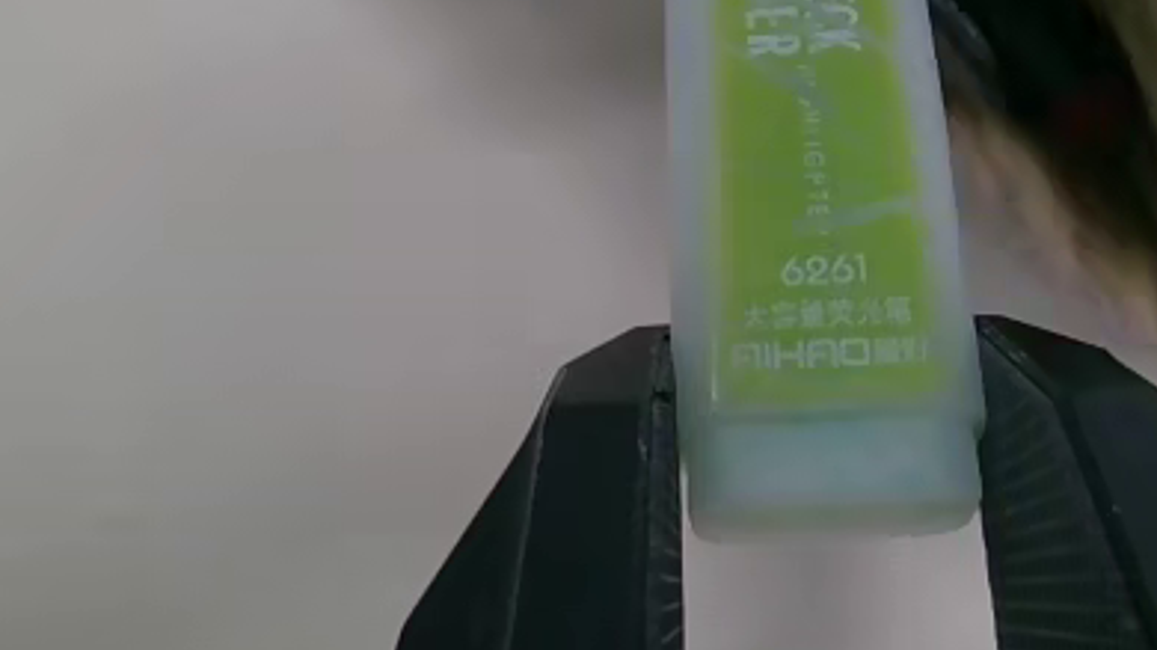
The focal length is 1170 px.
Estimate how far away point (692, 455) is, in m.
0.09
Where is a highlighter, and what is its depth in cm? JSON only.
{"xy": [793, 149], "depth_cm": 9.5}
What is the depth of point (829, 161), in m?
0.10
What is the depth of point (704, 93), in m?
0.10
